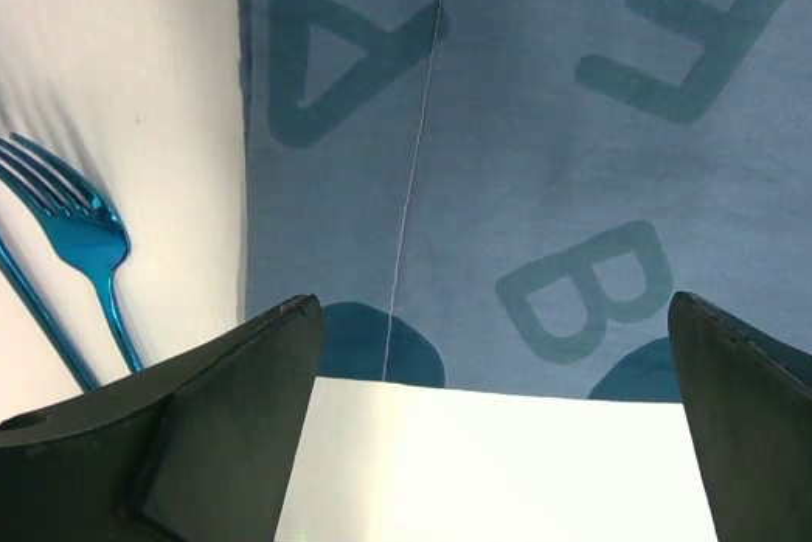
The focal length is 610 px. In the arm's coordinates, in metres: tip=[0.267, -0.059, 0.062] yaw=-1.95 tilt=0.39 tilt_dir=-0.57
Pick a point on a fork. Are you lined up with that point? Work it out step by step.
Fork: at (83, 239)
Spot straight below the gripper: (482, 222)
Error right in the picture: about -0.126 m
Error up in the picture: about -0.003 m
Picture right, in the arm's axes = (cos(yaw), sin(yaw)) = (cos(-1.95), sin(-1.95)) = (-0.370, -0.929)
Picture up, in the arm's axes = (-sin(yaw), cos(yaw)) = (0.929, -0.370)
Move = error right * picture right + error up * picture up = -0.126 * (-0.370, -0.929) + (-0.003) * (0.929, -0.370) = (0.044, 0.118) m
Target = tip + move = (0.267, -0.059) + (0.044, 0.118) = (0.311, 0.059) m
Distance to move = sqrt(0.044^2 + 0.118^2) = 0.126 m
Lined up (within 0.02 m)? 0.126 >= 0.02, so no
